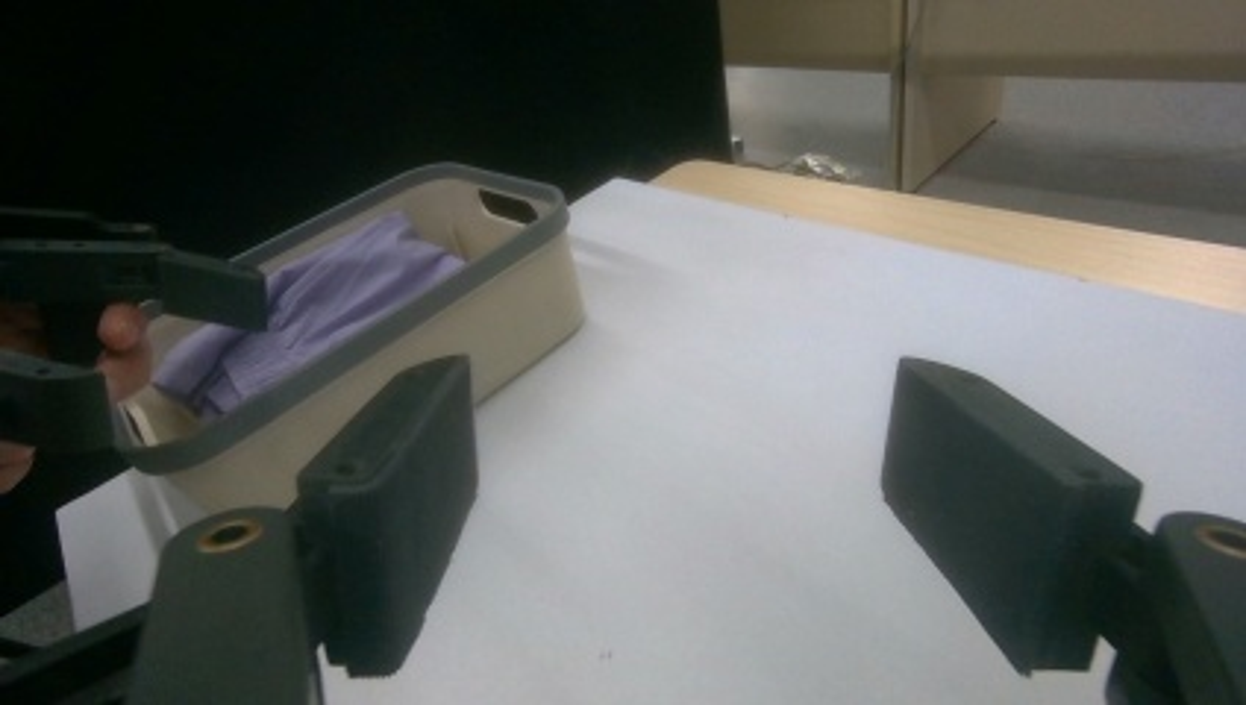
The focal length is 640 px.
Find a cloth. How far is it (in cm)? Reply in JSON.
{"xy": [339, 286], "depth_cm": 45.3}
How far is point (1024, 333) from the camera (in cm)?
33.8
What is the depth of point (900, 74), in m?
1.555
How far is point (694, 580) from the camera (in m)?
0.270
